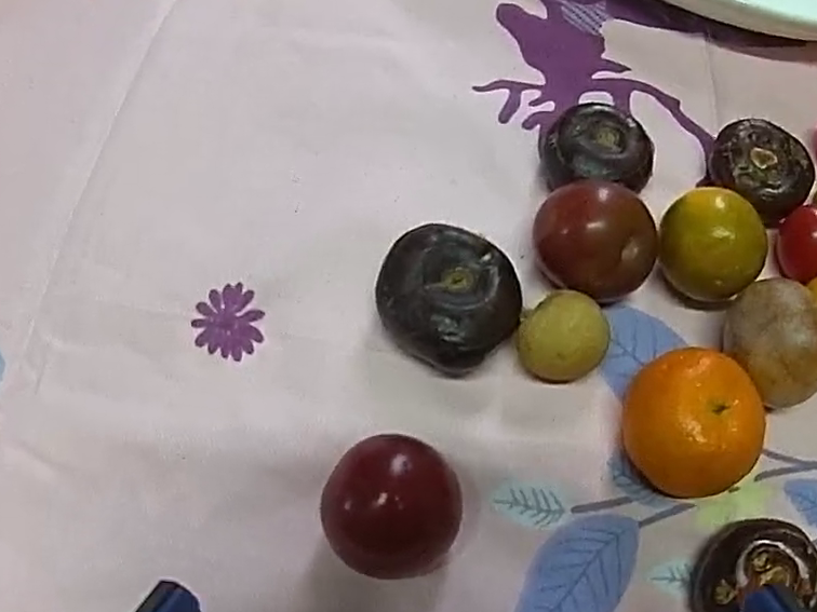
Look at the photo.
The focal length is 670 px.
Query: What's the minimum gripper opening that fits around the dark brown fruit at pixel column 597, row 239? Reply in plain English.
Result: I'd say 40 millimetres.
